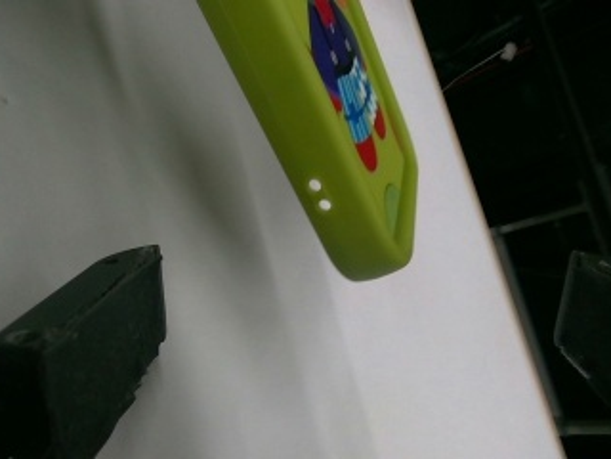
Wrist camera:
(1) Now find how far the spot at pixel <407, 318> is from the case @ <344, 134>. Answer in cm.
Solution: 17.3 centimeters
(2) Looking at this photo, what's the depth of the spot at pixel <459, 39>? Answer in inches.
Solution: 55.8 inches
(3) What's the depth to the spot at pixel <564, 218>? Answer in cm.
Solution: 143.3 centimeters
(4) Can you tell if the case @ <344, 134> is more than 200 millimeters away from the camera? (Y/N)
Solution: N
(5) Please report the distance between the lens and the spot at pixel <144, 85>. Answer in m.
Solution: 0.143 meters
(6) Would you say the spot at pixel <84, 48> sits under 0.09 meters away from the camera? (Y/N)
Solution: N
